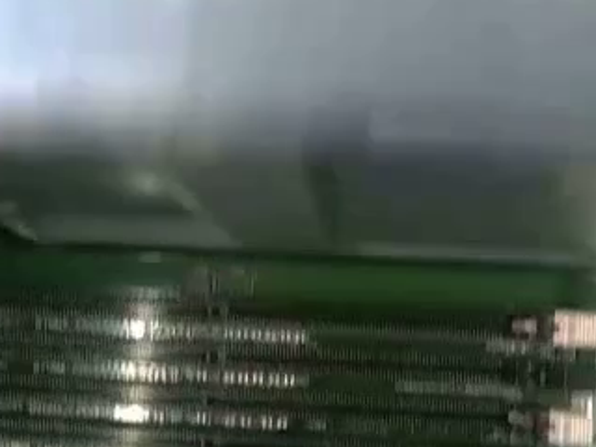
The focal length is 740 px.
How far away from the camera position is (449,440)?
0.548ft

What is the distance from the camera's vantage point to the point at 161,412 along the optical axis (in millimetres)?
173

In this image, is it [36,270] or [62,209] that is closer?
[62,209]

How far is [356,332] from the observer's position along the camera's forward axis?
0.564 feet

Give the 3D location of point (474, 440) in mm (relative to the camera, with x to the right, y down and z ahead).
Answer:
(41, 50, 167)

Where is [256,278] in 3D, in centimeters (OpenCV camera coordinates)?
(-1.0, 1.3, 17.6)

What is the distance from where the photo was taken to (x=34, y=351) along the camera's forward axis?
177 millimetres

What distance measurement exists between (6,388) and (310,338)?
7.5 cm

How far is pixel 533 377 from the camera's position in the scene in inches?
6.38

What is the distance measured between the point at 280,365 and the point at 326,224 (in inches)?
1.98

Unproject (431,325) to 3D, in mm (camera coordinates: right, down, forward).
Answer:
(31, 24, 171)

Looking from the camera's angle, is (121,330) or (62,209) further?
(121,330)

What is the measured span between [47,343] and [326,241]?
0.075 m

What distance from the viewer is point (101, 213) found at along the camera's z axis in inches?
5.70

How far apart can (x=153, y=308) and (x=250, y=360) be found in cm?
2.7

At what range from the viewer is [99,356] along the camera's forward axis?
0.176m

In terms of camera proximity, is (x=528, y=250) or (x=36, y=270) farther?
(x=36, y=270)

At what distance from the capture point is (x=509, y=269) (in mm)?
172

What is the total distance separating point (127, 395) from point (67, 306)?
1.03 inches

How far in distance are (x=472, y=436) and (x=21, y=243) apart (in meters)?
0.118

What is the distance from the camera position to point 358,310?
0.567ft
